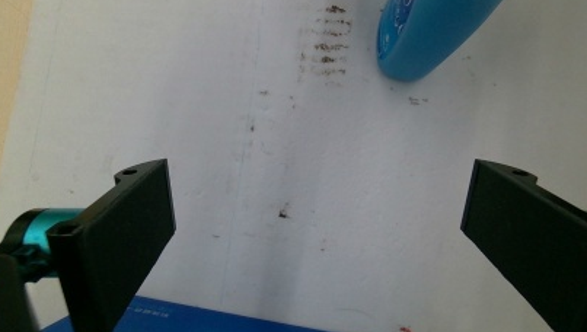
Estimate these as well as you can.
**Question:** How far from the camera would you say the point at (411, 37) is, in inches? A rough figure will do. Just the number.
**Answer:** 8

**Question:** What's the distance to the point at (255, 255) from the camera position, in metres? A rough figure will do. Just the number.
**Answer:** 0.26

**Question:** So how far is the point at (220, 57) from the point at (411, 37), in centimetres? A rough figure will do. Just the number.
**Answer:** 15

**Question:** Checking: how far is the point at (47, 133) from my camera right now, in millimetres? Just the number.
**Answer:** 264

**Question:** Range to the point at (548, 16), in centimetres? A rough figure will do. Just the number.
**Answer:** 27

